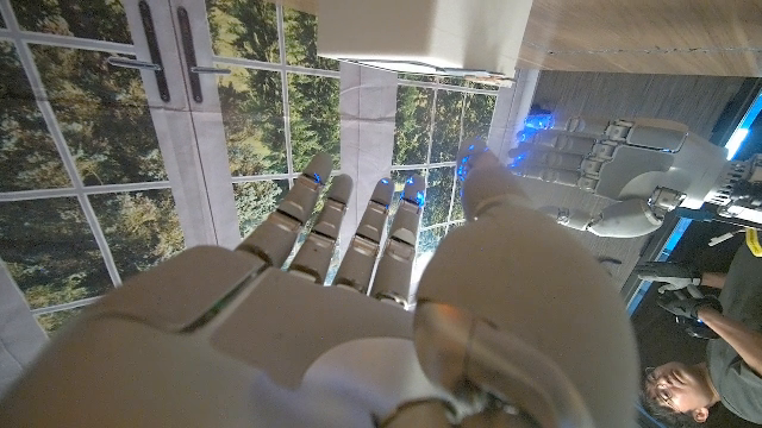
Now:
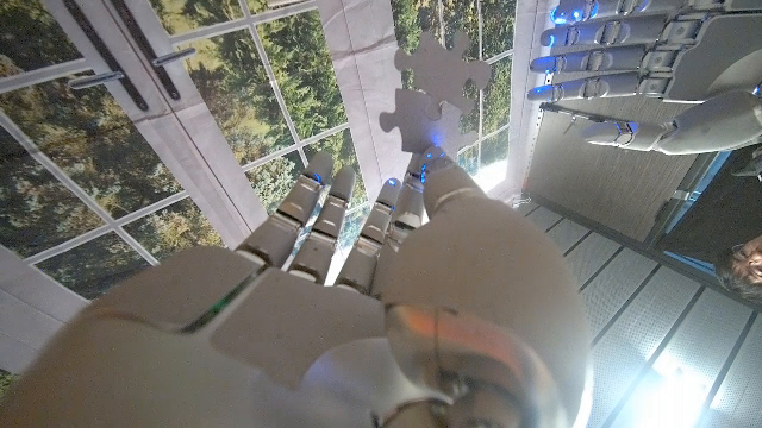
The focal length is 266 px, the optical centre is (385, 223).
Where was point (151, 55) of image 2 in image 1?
[192, 63]
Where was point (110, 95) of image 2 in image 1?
[140, 79]
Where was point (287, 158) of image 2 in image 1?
[276, 184]
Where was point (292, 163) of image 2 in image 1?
[279, 189]
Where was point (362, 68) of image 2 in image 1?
[363, 133]
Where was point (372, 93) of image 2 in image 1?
[366, 154]
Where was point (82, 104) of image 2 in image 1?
[111, 77]
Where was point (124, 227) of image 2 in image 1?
[89, 196]
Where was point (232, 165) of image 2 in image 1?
[224, 173]
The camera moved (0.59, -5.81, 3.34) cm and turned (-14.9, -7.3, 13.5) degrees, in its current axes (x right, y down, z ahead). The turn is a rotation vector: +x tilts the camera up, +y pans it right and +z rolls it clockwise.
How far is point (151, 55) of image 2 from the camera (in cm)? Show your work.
Same point in image 1: (192, 63)
Lens distortion: small, but non-square pixels can throw off triangulation
Depth ≈ 37.5 cm
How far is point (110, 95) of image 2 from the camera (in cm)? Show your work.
Same point in image 1: (140, 79)
Lens distortion: small, but non-square pixels can throw off triangulation
Depth ≈ 37.3 cm
